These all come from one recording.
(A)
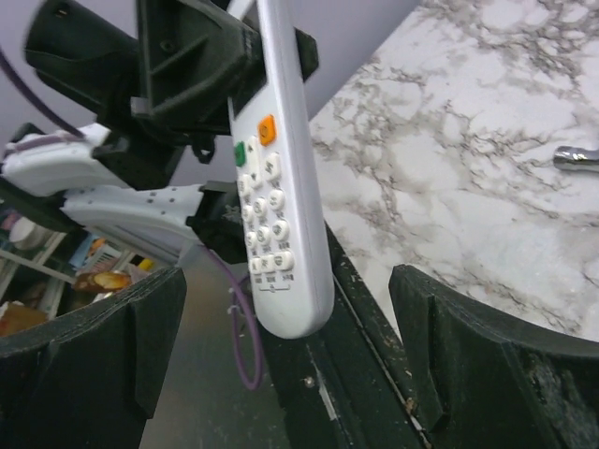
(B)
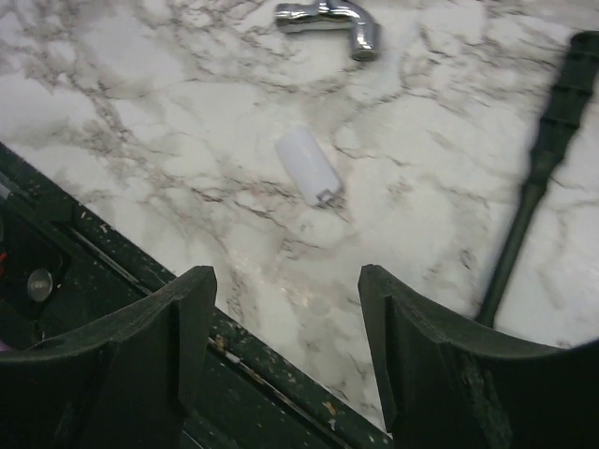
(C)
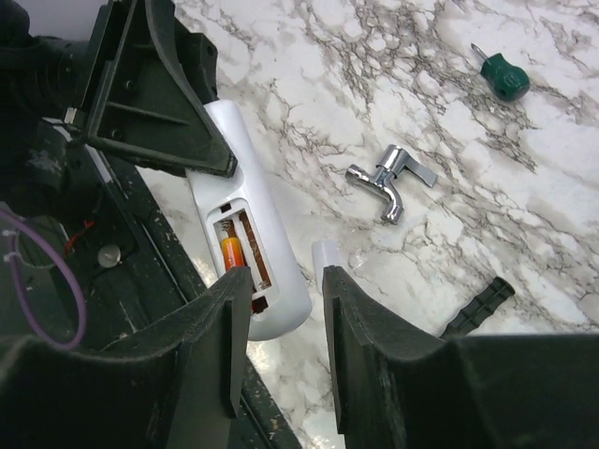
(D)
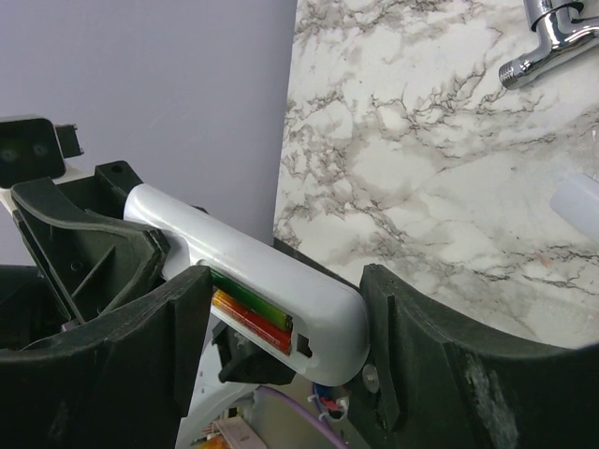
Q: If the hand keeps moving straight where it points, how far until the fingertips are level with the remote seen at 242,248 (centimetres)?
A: Approx. 0.8 cm.
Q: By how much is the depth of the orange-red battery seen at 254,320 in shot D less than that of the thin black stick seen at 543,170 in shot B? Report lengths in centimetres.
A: 6.2 cm.
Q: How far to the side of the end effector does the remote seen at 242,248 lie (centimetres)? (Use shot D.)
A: 1.8 cm left.
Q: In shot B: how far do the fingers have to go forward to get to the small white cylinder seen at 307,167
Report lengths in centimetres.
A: Approx. 12.0 cm.
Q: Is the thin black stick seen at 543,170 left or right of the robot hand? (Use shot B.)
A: Right.
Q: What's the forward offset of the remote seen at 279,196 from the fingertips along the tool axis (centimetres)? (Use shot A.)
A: Approx. 1.0 cm.
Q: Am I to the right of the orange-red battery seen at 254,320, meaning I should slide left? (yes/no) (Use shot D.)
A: Yes.
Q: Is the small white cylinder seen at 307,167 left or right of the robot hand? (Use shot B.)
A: Right.
